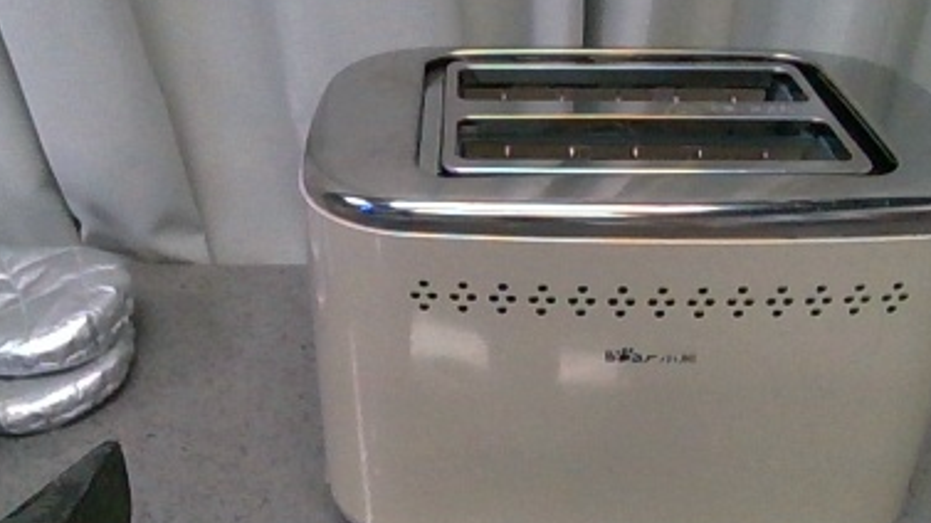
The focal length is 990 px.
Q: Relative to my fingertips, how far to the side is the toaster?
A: right by 2.4 inches
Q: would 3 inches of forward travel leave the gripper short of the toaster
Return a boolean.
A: true
